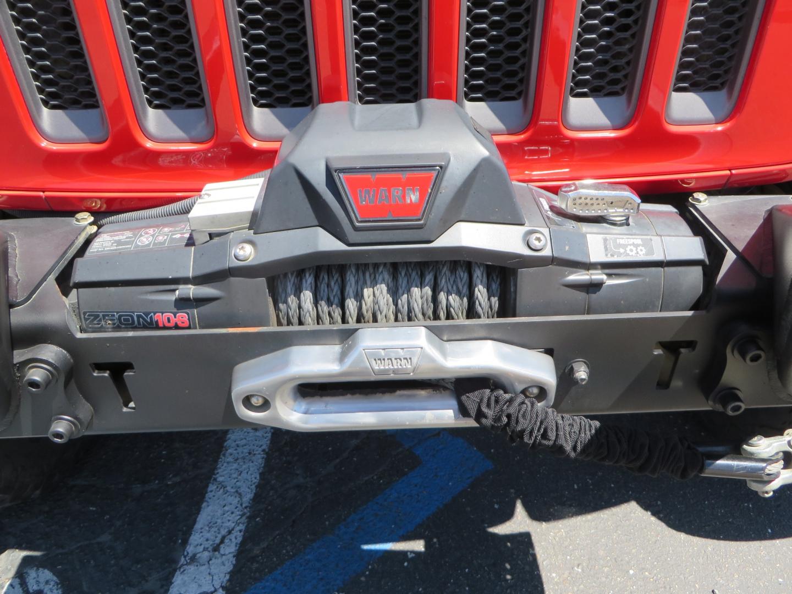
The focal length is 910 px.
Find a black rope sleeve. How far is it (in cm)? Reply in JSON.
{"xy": [579, 435], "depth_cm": 87.6}
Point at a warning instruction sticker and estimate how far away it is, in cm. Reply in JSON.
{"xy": [142, 239], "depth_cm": 91.4}
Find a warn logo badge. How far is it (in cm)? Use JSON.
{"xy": [389, 193], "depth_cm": 82.8}
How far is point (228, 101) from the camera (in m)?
0.935
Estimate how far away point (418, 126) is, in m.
0.860
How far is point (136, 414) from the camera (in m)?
0.937
